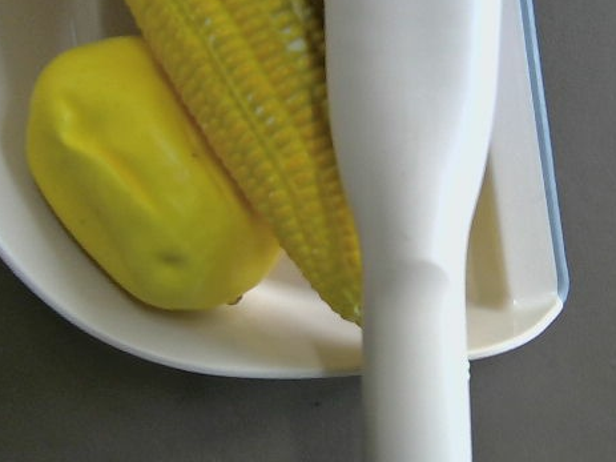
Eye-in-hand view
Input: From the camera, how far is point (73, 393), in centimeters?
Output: 26.2 centimeters
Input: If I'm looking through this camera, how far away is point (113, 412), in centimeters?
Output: 26.0 centimeters
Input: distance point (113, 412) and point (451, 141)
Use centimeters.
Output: 19.8 centimeters
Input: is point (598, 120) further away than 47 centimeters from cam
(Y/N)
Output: N
